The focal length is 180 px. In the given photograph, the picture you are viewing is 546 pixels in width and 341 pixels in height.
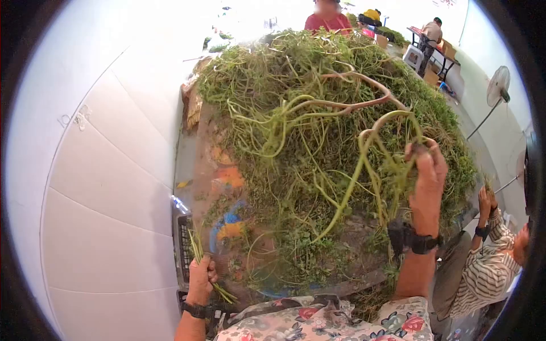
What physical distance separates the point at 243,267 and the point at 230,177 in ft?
0.866

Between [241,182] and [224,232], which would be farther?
[241,182]

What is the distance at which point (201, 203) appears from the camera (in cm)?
49.1

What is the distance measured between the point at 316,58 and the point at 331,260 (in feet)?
1.693

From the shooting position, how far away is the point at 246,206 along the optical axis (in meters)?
0.476

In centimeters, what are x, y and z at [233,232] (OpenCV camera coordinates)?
(-10.5, 15.1, 44.7)

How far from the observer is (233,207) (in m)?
0.477

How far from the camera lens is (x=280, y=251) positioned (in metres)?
0.396

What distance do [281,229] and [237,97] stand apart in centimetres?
44.5

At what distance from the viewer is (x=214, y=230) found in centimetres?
45.0

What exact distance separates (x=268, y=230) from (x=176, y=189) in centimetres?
121.4

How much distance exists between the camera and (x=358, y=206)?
43.9 cm

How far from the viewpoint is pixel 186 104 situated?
174.8cm

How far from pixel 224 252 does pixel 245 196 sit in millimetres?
169

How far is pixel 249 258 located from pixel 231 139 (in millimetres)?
382

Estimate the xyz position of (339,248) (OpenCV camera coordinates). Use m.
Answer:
(0.177, 0.192, 0.409)

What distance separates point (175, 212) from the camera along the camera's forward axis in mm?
1250

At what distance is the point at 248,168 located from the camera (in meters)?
0.516

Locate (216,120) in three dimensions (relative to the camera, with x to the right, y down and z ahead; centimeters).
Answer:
(-21.3, -20.9, 61.7)
